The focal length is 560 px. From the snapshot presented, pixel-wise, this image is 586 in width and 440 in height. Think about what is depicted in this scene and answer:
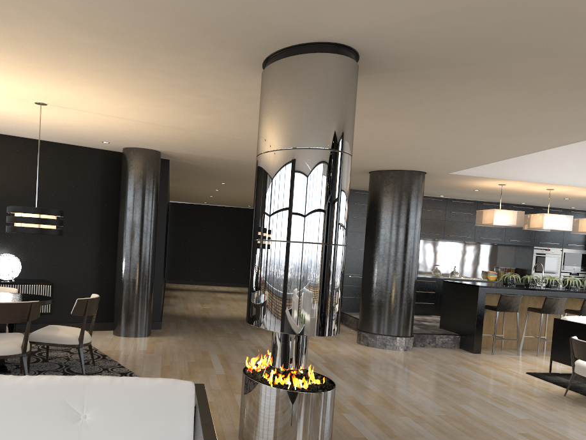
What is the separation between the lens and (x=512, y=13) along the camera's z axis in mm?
3065

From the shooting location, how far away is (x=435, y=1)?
9.81 ft

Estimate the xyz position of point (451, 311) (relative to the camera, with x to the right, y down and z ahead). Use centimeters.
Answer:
(268, 155, 948)

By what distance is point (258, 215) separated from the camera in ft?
12.8

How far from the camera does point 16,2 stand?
131 inches

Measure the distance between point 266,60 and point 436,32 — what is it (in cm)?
121

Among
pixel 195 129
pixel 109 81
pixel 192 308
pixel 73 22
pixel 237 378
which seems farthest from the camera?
pixel 192 308

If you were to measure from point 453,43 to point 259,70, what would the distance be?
1.43 metres

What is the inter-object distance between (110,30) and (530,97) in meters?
3.12

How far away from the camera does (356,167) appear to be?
8.70 m

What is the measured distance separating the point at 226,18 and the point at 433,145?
12.6 ft

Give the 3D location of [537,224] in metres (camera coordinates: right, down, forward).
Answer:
(4.06, 0.08, 9.50)

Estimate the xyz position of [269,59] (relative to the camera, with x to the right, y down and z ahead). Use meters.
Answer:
(-0.17, -1.09, 3.99)

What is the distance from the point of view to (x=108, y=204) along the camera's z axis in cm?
853

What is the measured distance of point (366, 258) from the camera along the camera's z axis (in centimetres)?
891

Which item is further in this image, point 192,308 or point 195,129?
point 192,308

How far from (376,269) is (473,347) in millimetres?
1952

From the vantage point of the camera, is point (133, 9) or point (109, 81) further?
point (109, 81)

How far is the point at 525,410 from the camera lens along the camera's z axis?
5476 millimetres

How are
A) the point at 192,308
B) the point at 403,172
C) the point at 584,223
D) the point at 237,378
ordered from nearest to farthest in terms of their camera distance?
1. the point at 237,378
2. the point at 403,172
3. the point at 584,223
4. the point at 192,308

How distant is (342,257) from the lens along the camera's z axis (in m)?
3.69

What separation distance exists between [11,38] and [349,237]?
330 inches
